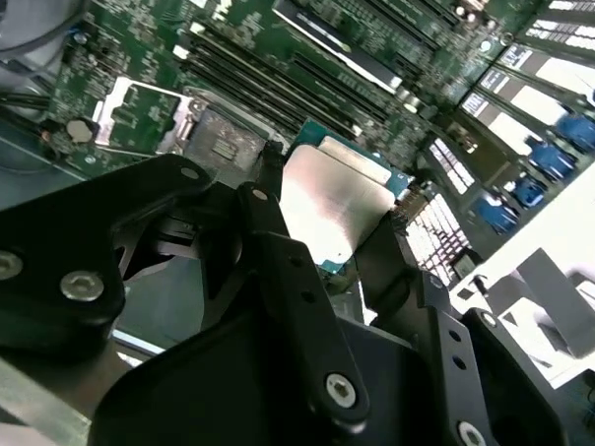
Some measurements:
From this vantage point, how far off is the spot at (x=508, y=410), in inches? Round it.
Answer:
3 in.
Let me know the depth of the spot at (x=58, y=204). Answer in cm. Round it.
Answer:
8 cm.
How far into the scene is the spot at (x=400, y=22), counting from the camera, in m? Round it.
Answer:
0.28 m.
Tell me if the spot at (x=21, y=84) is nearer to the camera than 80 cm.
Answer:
Yes.
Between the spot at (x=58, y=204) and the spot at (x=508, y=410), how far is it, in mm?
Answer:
107 mm.
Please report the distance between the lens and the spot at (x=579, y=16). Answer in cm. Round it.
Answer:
24 cm.
